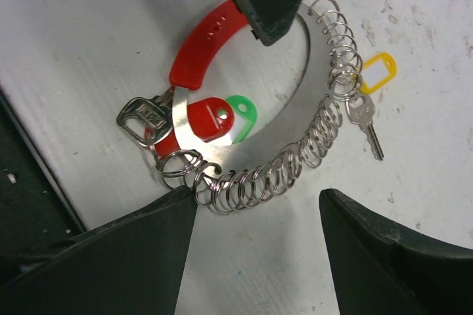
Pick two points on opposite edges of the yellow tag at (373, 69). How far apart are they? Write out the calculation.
Physical span: about 2.2 cm
Endpoints: (367, 61), (384, 84)
Span in the image = sqrt((384 - 367)^2 + (84 - 61)^2) = 29 px
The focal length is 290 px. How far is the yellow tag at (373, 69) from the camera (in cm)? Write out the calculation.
Distance from the camera = focal length * physical span / span in the image = 290 * 2.2 / 29 = 22.0 cm
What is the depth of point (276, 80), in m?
0.180
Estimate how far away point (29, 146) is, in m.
0.125
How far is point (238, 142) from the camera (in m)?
0.166
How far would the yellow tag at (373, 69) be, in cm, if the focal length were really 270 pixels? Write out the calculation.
Distance from the camera = focal length * physical span / span in the image = 270 * 2.2 / 29 = 20.5 cm
